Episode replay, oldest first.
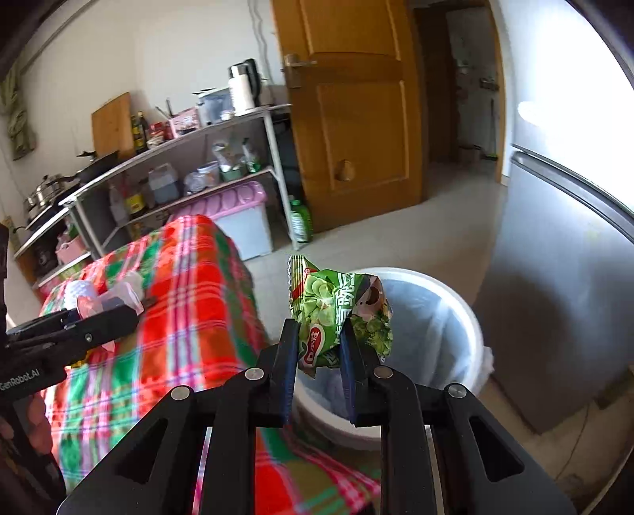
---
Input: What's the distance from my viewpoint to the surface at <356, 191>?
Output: ~131.0 centimeters.
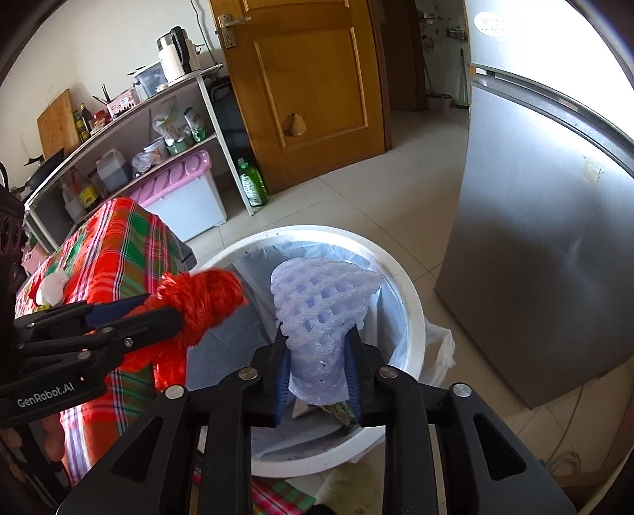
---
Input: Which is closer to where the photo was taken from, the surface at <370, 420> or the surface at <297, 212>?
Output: The surface at <370, 420>.
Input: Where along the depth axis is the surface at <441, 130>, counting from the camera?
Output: ~162.1 centimeters.
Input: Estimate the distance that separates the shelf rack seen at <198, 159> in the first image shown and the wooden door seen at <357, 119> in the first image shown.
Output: ~92.3 centimeters.
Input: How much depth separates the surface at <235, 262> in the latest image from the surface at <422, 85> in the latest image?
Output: ~165.2 centimeters.
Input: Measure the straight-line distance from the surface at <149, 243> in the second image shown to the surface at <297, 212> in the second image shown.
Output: ~77.9 centimeters.
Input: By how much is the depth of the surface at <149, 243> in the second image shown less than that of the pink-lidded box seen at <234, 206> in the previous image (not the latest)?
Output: 68.9 centimeters.
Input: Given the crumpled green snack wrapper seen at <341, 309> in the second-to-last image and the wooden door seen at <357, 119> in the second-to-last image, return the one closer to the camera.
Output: The crumpled green snack wrapper.
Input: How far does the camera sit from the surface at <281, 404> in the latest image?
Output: ~7.0 centimeters.
